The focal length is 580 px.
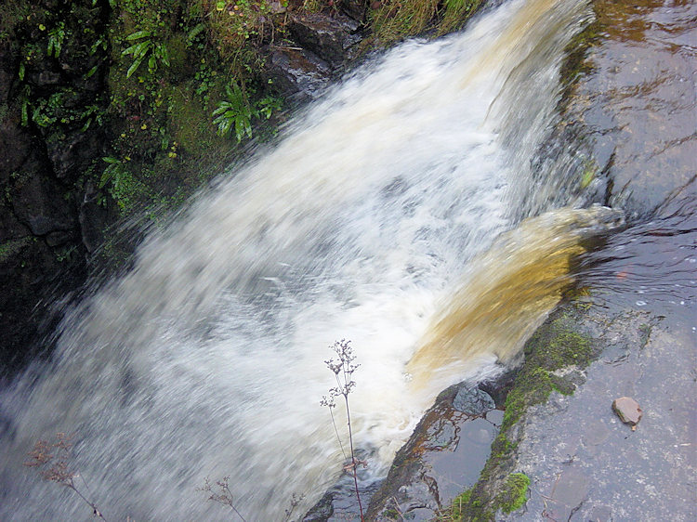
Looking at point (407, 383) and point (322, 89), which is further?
point (322, 89)

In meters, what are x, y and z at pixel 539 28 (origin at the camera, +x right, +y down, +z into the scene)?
(1.70, -2.08, 5.14)

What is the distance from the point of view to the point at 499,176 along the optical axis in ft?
15.5

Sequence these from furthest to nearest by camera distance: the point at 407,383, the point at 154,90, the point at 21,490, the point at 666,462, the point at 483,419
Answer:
the point at 154,90
the point at 21,490
the point at 407,383
the point at 483,419
the point at 666,462

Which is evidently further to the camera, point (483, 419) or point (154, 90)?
point (154, 90)

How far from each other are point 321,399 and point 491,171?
7.69ft

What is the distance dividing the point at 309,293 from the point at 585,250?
2.33 metres

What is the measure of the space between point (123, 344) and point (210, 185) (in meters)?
1.98

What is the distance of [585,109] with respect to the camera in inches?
160

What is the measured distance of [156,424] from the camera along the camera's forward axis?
4.77m

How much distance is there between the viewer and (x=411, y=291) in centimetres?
453

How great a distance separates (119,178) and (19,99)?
1.35 m

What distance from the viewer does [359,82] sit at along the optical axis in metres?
6.52

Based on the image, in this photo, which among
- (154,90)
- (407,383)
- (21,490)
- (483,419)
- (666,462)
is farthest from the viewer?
(154,90)

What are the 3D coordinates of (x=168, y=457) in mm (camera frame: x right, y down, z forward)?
(-1395, 1525, 4465)

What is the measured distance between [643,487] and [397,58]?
538 centimetres

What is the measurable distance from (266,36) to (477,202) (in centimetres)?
351

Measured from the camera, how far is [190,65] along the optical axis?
22.2ft

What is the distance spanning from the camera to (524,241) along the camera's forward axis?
3.93 m

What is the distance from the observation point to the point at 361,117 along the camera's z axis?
238 inches

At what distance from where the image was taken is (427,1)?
6.64 m

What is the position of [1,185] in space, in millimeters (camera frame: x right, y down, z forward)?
(-4041, -882, 6699)
